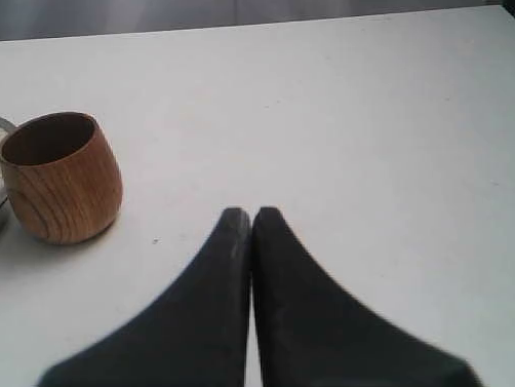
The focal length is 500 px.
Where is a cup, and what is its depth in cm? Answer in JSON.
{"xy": [61, 179], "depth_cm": 32.9}
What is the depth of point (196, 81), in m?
0.569
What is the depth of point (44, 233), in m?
0.349
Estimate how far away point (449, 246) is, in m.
0.345
